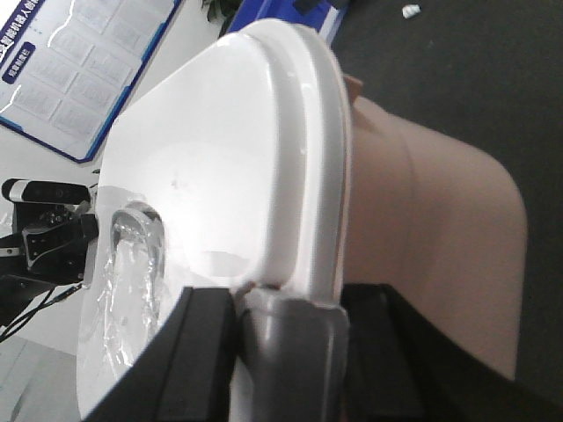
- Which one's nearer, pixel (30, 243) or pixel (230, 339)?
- pixel (230, 339)
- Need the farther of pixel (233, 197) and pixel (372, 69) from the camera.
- pixel (372, 69)
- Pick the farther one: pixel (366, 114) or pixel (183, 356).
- pixel (366, 114)
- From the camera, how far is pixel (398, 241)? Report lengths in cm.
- 14.1 centimetres
